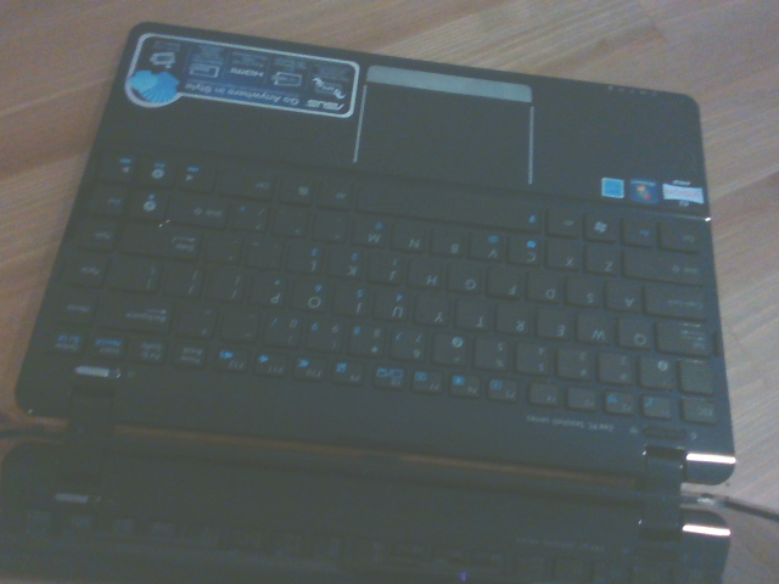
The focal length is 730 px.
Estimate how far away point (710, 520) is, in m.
0.317
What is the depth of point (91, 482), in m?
0.299
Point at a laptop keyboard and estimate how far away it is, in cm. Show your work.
Location: (280, 274)
Opposite edges: (63, 259), (711, 313)
Size in the image = √((711 - 63)² + (313 - 259)²) = 650 px
Physical size ≈ 29.2 cm
Distance = focal length × physical size / size in the image = 730 × 29.2 / 650 = 32.8 cm
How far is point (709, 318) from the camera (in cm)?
34.0
